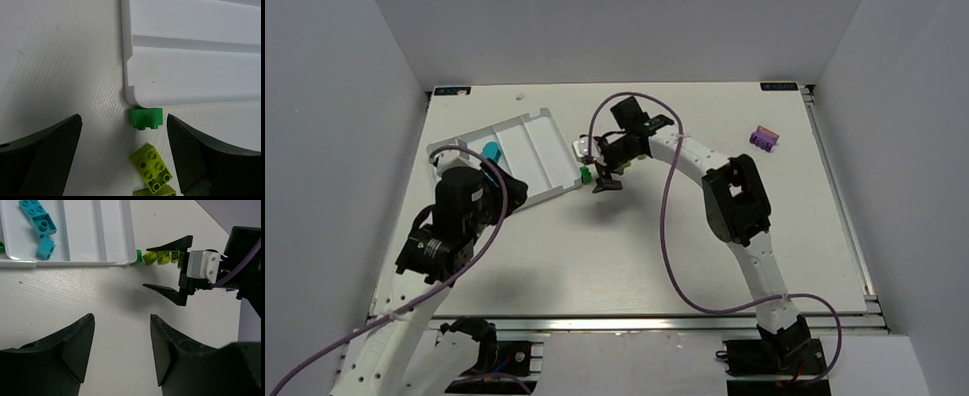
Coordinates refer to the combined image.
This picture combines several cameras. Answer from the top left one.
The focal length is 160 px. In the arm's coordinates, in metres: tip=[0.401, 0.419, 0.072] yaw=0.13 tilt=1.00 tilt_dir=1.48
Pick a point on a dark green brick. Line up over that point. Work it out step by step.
Dark green brick: pixel (144, 117)
Spot straight below the gripper: (112, 116)
Offset right in the image ≈ 0.029 m
Offset up in the image ≈ 0.000 m
Image right, in the arm's axes = (cos(yaw), sin(yaw)) = (cos(0.13), sin(0.13)) = (0.992, 0.130)
Image up, in the arm's axes = (-sin(yaw), cos(yaw)) = (-0.130, 0.992)
Move = offset right · image right + offset up · image up = 0.029 · (0.992, 0.130) + 0.000 · (-0.130, 0.992) = (0.029, 0.004) m
Goal = tip + move = (0.401, 0.419) + (0.029, 0.004) = (0.430, 0.423) m
Length of the move = √(0.029² + 0.004²) = 0.029 m
Lined up before moving (within 0.02 m)? 0.029 ≥ 0.02, so no
